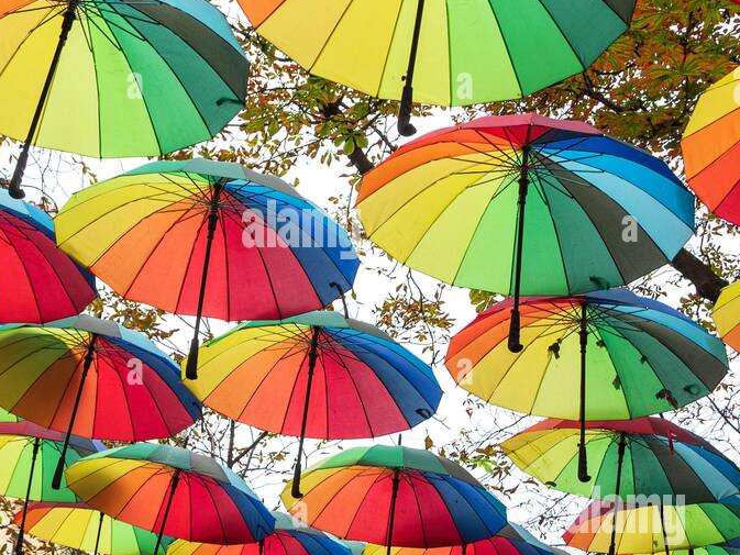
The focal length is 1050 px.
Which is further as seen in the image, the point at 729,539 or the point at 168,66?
the point at 729,539

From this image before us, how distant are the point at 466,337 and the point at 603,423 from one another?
1541 millimetres

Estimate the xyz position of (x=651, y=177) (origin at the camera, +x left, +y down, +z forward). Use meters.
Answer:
(-1.69, -0.60, 6.46)

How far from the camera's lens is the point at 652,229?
6.87 meters

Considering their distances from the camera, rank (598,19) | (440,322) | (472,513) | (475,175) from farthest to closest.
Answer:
(440,322)
(472,513)
(475,175)
(598,19)

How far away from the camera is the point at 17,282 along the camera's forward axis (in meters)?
7.37

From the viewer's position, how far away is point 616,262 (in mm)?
6965

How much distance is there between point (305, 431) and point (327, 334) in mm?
794

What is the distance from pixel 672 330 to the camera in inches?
308

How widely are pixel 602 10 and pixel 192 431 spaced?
39.4 ft

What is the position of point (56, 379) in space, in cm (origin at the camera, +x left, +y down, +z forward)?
(252, 82, 827)

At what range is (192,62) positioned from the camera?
6028mm

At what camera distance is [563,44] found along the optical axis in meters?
5.42

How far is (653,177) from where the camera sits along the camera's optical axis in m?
6.45

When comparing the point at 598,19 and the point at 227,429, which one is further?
the point at 227,429

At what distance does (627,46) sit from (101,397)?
522 cm

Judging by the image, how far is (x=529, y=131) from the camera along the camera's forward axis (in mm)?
6148

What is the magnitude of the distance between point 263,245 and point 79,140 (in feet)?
5.50

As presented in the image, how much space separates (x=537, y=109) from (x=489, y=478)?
296 inches

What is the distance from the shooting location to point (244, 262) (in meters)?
7.42

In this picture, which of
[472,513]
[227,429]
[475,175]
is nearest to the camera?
[475,175]

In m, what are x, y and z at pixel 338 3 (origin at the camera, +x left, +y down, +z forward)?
(0.17, -1.43, 5.46)

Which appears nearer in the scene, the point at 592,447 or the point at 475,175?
the point at 475,175
